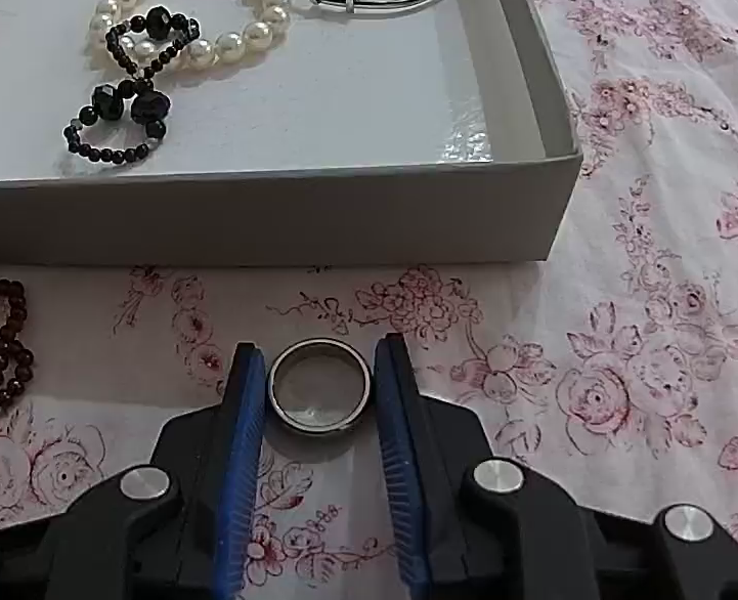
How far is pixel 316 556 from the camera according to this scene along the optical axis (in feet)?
0.370

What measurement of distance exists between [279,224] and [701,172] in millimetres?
120

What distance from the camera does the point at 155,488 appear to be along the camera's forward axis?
0.079 meters

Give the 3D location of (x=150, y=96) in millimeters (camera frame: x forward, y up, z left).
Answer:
(160, 55, 60)

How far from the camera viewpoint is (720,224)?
0.151 metres

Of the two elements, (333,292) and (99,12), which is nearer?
(333,292)

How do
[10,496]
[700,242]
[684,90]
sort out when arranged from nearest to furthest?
[10,496]
[700,242]
[684,90]

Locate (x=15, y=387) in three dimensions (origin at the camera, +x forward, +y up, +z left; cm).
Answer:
(12.5, -2.2, 7.8)

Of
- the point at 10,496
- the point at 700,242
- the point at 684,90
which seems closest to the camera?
the point at 10,496

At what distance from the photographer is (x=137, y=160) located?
0.160 meters

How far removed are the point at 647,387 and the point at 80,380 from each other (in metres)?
0.124

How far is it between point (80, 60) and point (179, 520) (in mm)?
168

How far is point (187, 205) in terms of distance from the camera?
11.9cm

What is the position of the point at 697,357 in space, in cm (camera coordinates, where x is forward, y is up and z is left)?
(13.2, -1.6, -7.6)

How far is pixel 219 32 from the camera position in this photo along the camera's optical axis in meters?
0.189

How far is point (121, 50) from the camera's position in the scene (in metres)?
0.166

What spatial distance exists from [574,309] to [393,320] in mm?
42

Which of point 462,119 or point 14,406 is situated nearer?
point 14,406

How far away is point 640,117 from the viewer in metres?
0.172

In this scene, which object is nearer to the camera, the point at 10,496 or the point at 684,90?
the point at 10,496

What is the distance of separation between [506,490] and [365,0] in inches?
6.68

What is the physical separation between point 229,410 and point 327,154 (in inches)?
3.31

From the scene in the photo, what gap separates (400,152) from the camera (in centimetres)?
16.1
